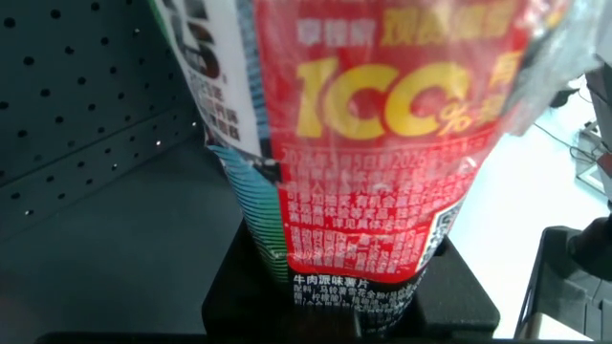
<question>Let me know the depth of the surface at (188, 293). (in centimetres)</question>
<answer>27.5 centimetres</answer>
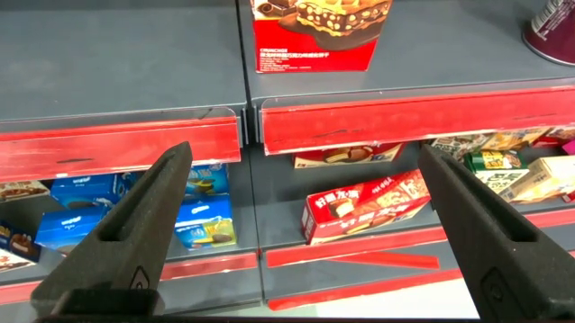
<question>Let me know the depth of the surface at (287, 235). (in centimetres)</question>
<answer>58.4 centimetres</answer>
